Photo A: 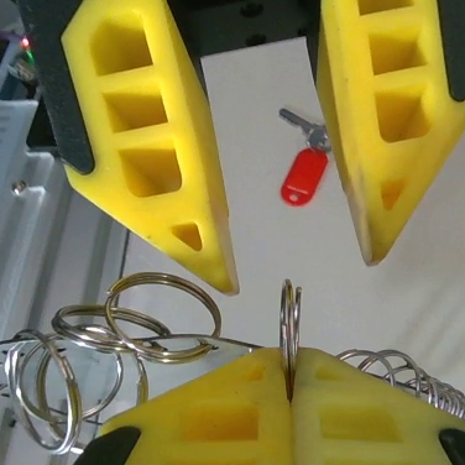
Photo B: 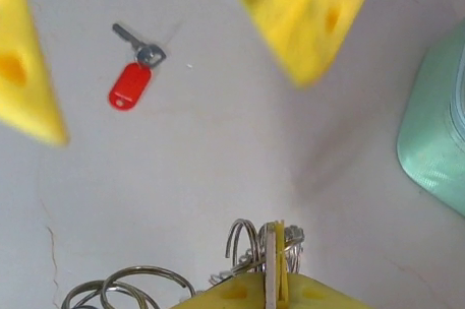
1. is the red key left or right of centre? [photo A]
right
